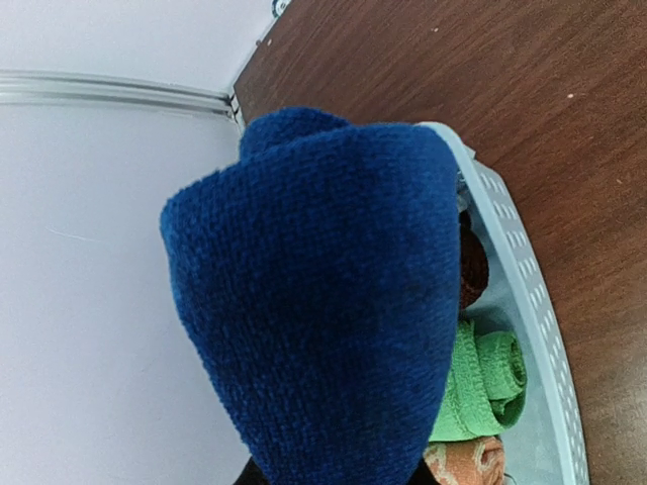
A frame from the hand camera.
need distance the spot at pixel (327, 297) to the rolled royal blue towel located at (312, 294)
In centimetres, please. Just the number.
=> 0.2
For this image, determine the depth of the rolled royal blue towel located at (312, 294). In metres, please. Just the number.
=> 0.054
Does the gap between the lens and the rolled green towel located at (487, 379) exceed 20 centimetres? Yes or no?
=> No
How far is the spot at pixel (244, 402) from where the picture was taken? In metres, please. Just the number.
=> 0.055
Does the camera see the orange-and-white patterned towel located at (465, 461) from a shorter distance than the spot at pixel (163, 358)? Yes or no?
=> Yes
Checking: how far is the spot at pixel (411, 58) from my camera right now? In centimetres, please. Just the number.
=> 22.1
